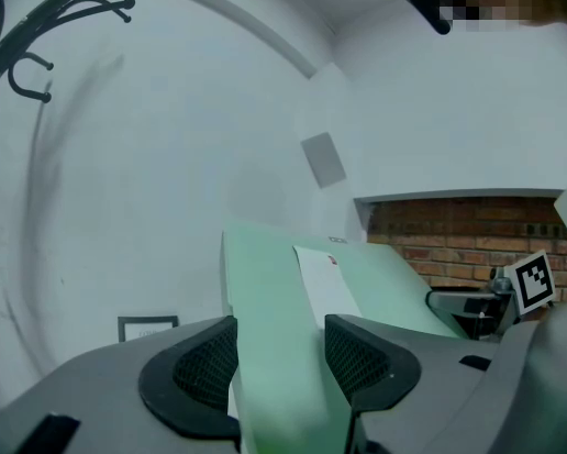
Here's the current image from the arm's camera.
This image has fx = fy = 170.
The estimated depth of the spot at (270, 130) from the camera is 0.59 metres.
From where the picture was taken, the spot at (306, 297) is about 0.11 metres away.
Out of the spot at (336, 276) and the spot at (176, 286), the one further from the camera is the spot at (176, 286).
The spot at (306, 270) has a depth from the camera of 0.12 metres.
